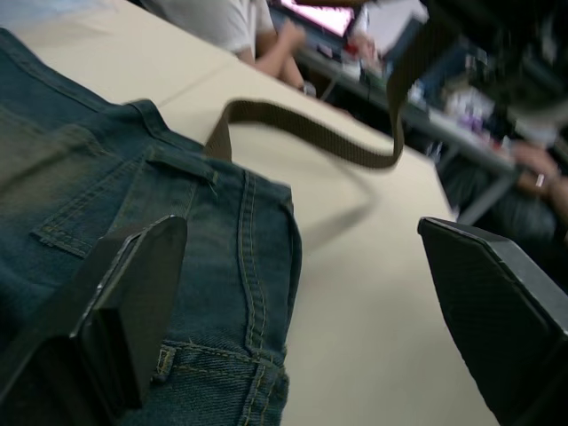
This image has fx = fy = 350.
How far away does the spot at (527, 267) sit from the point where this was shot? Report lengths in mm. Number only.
67

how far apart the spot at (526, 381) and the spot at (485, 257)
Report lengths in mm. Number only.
23

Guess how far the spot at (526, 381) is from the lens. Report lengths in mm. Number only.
61

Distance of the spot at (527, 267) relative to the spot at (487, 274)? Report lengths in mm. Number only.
7

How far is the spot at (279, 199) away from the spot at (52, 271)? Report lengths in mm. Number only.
171

